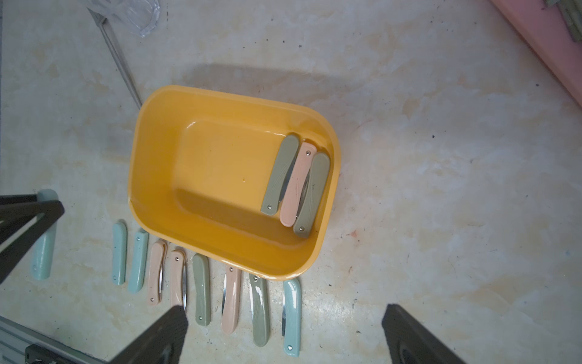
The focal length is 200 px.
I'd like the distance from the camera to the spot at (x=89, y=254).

0.356 meters

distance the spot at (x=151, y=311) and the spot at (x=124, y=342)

0.082 meters

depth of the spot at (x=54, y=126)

0.384 meters

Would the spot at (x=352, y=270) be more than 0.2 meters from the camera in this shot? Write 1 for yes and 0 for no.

1

